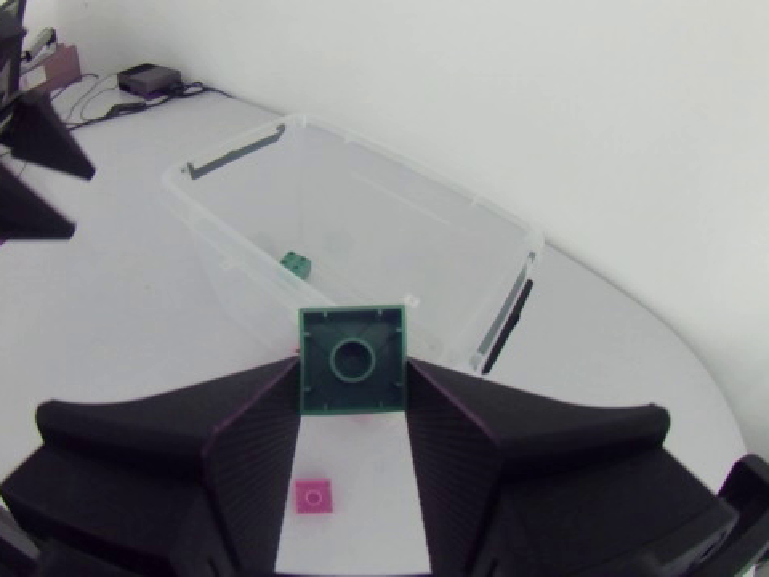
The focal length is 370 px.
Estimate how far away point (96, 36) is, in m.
1.04
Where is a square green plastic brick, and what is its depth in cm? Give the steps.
Pixel: (350, 335)
Edges: (351, 308), (353, 412)
Apparent size = sqrt((353 - 351)**2 + (412 - 308)**2) = 104 px
Physical size ~ 3.2 cm
Depth = focal length * physical size / apparent size = 370 * 3.2 / 104 = 11.4 cm
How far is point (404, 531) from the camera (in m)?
0.26
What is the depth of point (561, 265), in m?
0.53
